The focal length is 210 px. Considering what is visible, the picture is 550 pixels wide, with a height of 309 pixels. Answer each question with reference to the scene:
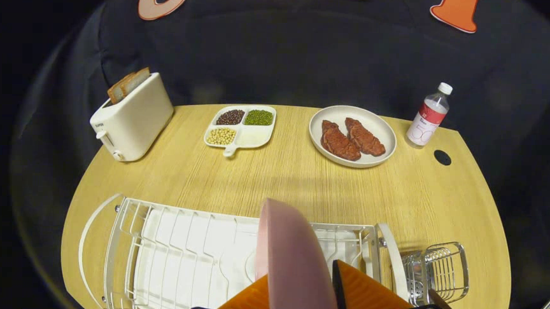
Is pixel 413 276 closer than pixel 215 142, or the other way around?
pixel 413 276

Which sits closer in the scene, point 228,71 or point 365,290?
point 365,290

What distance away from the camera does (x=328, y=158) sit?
15.59 inches

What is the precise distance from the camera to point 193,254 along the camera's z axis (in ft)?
0.84

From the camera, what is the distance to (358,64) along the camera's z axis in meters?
0.45

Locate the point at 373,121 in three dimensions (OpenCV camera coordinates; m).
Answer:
(0.232, -0.097, 0.459)

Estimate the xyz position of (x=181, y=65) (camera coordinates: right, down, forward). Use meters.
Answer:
(-0.300, -0.318, 0.541)

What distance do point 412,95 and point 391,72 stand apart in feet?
0.33

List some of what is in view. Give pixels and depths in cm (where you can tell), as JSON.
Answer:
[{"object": "dish rack", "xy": [180, 259], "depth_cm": 24.8}, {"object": "toaster", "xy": [132, 116]}, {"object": "pale wooden table", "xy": [295, 183], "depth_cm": 35.4}]

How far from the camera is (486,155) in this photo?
0.51 metres

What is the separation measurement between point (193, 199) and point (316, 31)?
48.3cm

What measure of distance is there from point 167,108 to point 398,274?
593 mm

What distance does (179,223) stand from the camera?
0.955 ft

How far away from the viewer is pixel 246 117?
48.0cm

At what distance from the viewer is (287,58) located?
0.48m

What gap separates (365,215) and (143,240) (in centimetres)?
37.4

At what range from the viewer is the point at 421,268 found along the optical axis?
0.16 metres
